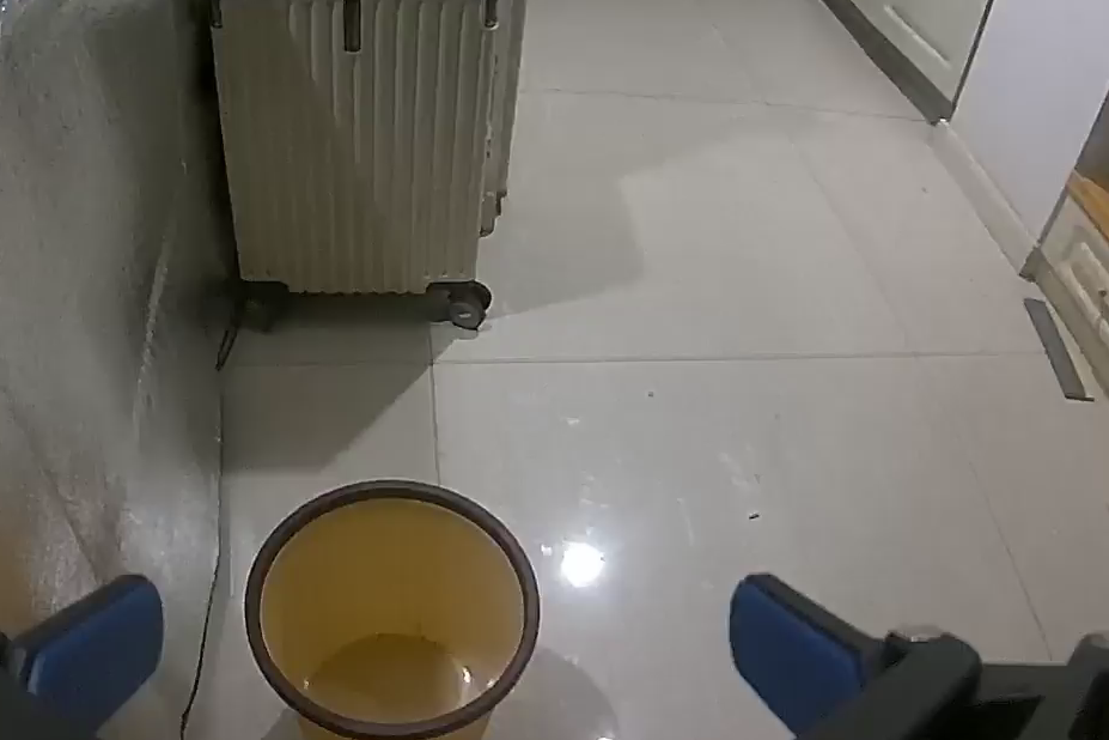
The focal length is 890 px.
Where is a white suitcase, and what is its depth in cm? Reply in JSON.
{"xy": [357, 107], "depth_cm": 104.9}
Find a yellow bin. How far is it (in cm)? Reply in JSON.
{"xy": [392, 640], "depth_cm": 95.5}
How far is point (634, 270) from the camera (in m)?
1.426
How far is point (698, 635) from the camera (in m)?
0.981
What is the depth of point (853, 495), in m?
1.126
